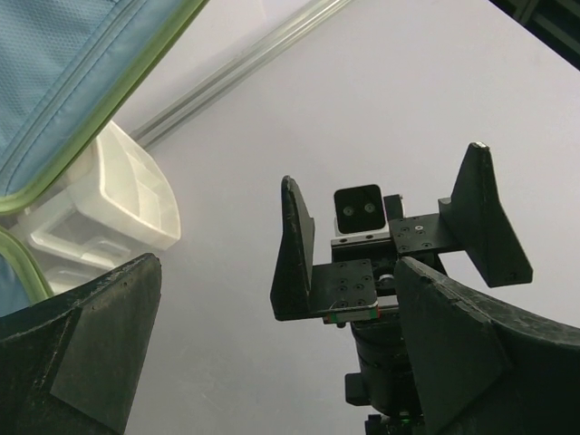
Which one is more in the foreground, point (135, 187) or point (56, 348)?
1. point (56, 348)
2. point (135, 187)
1.

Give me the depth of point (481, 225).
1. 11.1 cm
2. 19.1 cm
2.

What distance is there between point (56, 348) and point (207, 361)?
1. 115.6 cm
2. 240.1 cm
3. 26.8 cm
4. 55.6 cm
4.

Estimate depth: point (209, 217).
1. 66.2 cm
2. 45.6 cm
1.

